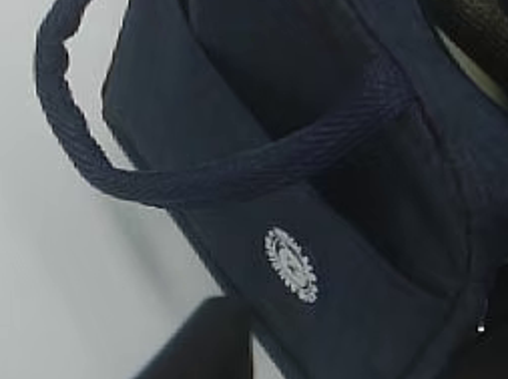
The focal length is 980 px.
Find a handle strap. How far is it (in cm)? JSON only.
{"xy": [251, 173], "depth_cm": 29.0}
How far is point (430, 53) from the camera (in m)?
0.292
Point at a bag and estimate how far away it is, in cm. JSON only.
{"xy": [292, 103], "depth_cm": 32.1}
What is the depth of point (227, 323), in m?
0.108
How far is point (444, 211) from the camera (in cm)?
28.5
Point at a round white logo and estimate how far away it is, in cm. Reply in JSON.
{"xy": [288, 259], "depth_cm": 35.6}
